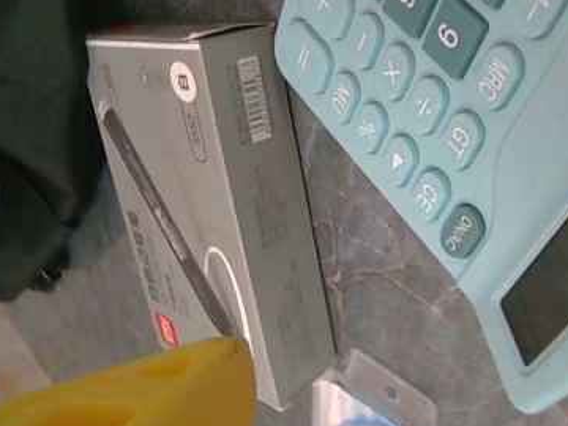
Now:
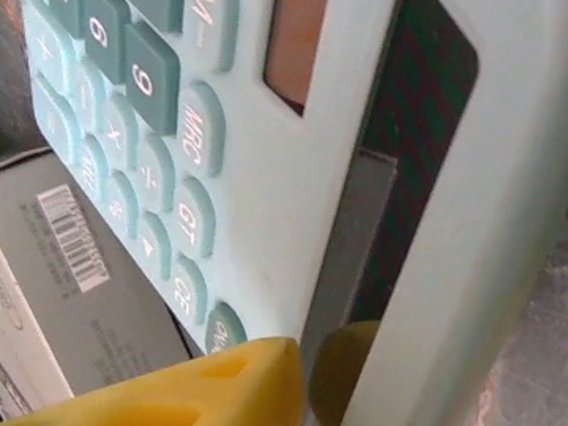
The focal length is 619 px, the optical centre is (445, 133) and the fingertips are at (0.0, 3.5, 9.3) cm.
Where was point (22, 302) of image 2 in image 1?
[215, 141]
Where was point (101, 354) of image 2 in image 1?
[257, 193]
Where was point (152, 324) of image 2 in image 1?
[291, 179]
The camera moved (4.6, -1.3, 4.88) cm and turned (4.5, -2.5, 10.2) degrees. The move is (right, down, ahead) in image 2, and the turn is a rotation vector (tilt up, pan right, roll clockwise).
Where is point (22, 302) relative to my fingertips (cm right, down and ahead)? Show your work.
Match in image 1: (215, 141)
Lens distortion: small
Corrected for the turn = (215, 141) rotated by (-4.5, 2.5, -10.2) degrees = (253, 227)
Disparity in x = 253 − 22 = 231 px
Pixels from centre = 253 − 445 = -192 px
Depth = (focal length × move right − pixels from centre × move ahead) / disparity = (619 × 4.6 − (-192) × 4.88) / 231 = (2847.4 − (-936.96)) / 231 = 3784.36 / 231 = 16.4 cm
Right of the camera = (x − centre x) × depth / focal length = (22 − 445) × 16.4 / 619 = -11.2 cm
Down from the camera = (y − centre y) × depth / focal length = (302 − 133) × 16.4 / 619 = 4.5 cm
Offset = (right, down, depth) − fingertips = (-11.2, 4.5, 16.4) − (0.0, 3.5, 9.3) = (-11.2, 1.0, 7.1) cm
Would closing now pinch that exact spot? no
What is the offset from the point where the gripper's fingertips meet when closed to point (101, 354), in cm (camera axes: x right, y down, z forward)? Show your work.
Match in image 1: (257, 193)
Lens distortion: small
Corrected for the turn = (257, 193) rotated by (-4.5, 2.5, -10.2) degrees = (302, 271)
Disparity in x = 302 − 101 = 201 px
Pixels from centre = 302 − 445 = -143 px
Depth = (focal length × move right − pixels from centre × move ahead) / disparity = (619 × 4.6 − (-143) × 4.88) / 201 = (2847.4 − (-697.84)) / 201 = 3545.24 / 201 = 17.6 cm
Right of the camera = (x − centre x) × depth / focal length = (101 − 445) × 17.6 / 619 = -9.8 cm
Down from the camera = (y − centre y) × depth / focal length = (354 − 133) × 17.6 / 619 = 6.3 cm
Offset = (right, down, depth) − fingertips = (-9.8, 6.3, 17.6) − (0.0, 3.5, 9.3) = (-9.8, 2.8, 8.3) cm
Would closing now pinch that exact spot? no
